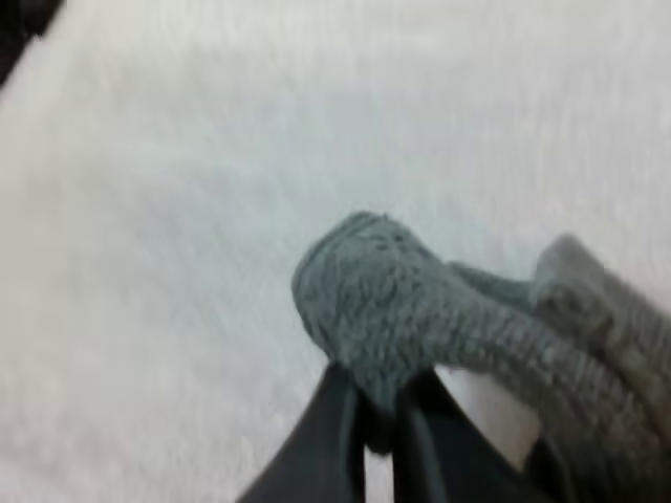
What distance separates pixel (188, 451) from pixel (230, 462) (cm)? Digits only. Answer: 2
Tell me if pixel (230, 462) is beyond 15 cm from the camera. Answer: Yes.
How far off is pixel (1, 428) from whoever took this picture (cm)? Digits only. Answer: 32
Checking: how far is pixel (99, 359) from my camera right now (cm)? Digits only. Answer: 32
